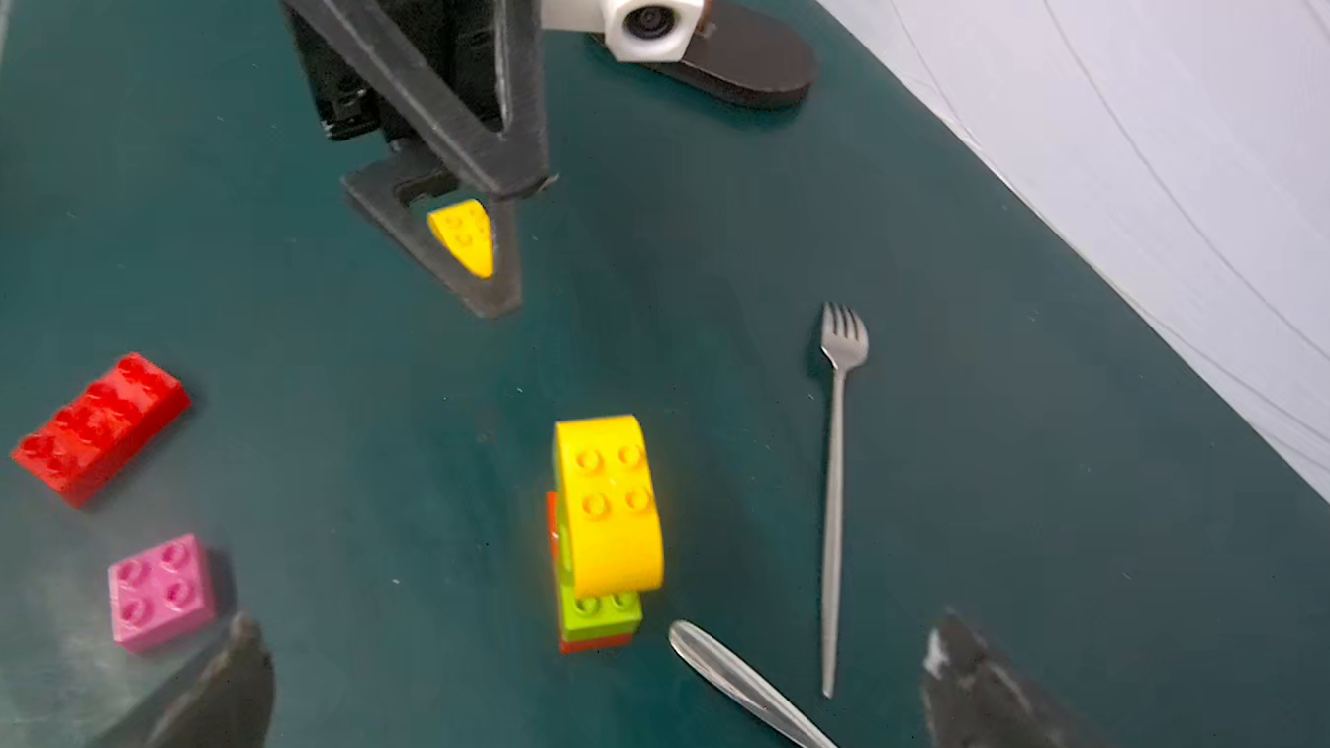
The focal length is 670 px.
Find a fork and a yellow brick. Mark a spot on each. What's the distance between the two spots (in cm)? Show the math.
Fork: pixel (842, 332), depth ~ 42.3 cm
Yellow brick: pixel (612, 522), depth ~ 24.9 cm
Difference in the image plane ~ 16.3 cm
Depth difference = 42.3 - 24.9 = 17.4 cm
Total distance = sqrt(difference in the image plane**2 + depth difference**2) = sqrt(16.3**2 + 17.4**2) = 23.8 cm
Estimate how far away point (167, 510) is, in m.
0.318
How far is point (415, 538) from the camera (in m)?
0.323
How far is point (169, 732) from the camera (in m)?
0.072
